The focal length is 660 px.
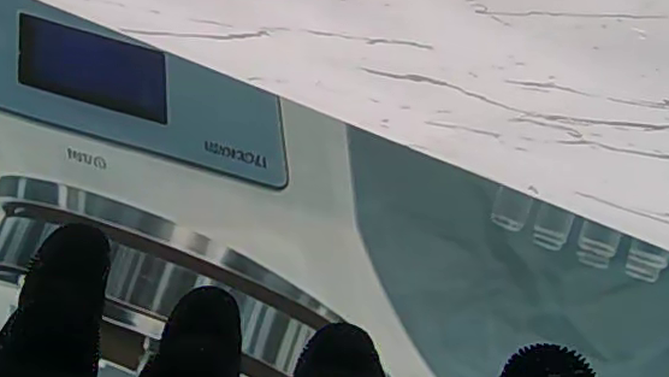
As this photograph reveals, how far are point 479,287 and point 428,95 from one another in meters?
0.323

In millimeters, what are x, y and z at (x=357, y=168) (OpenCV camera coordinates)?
(16, -17, 554)

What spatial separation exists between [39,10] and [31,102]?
8.1 cm

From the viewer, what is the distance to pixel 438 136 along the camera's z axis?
320mm

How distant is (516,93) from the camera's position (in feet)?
0.781

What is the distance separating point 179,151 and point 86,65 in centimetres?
10.6

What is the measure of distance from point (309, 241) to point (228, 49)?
0.265 metres

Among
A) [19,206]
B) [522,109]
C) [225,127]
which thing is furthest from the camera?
[225,127]

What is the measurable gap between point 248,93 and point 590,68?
37.3 cm

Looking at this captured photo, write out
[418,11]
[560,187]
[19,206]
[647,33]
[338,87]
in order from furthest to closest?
1. [19,206]
2. [560,187]
3. [338,87]
4. [418,11]
5. [647,33]

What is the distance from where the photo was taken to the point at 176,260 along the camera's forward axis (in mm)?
506

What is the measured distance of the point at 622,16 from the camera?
0.167 m

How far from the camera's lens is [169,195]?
0.513m

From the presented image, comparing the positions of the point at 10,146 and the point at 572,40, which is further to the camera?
the point at 10,146

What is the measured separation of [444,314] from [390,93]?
304 mm

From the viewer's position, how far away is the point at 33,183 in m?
0.480

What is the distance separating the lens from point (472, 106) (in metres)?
0.264

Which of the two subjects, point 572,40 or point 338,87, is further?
point 338,87

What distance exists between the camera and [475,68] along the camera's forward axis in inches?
8.93

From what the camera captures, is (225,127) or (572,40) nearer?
(572,40)

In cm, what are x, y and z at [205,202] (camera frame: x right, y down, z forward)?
(-10.3, 1.2, 52.0)

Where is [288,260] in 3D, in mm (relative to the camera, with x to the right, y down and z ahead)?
(-38, 56, 528)

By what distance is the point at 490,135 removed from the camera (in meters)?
0.294
